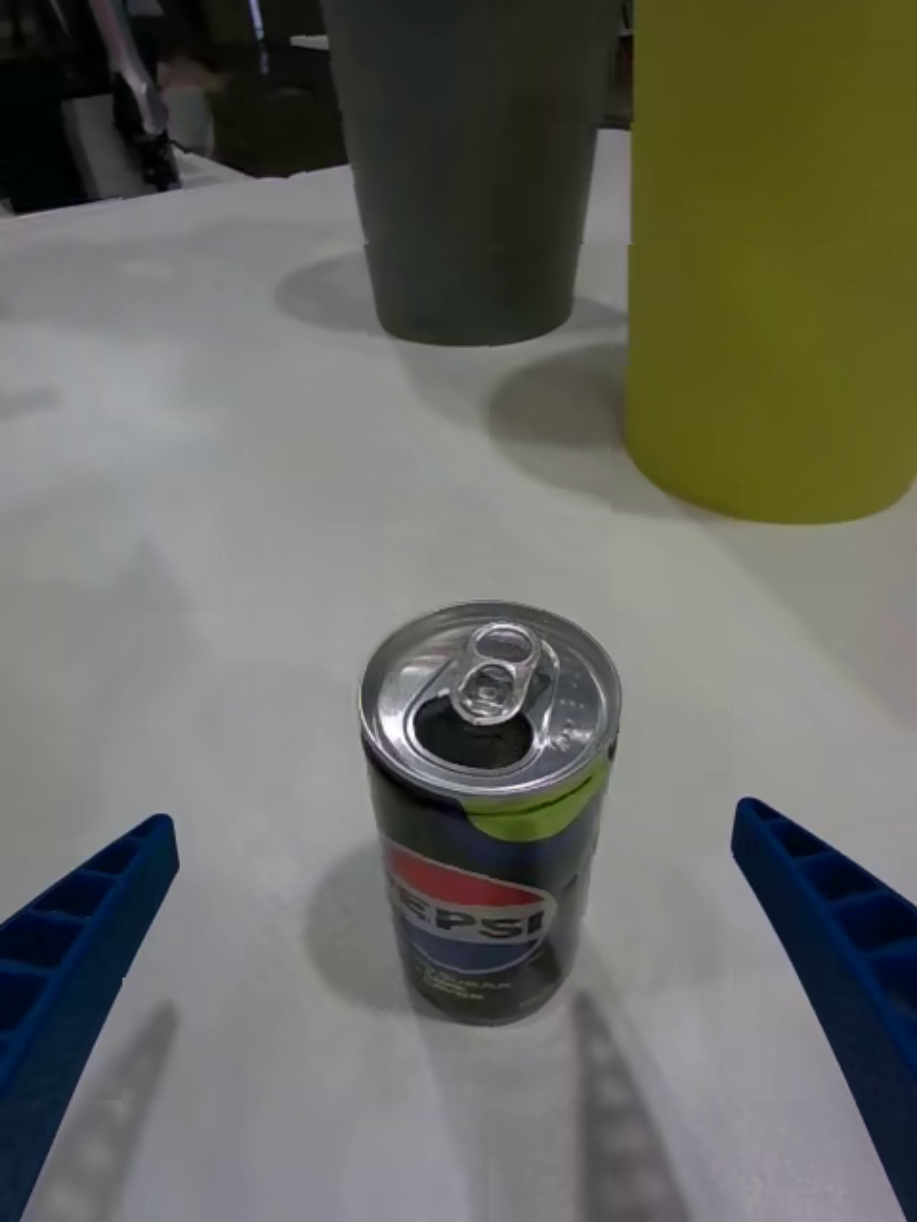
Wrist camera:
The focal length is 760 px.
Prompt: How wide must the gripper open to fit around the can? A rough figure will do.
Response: 5 centimetres

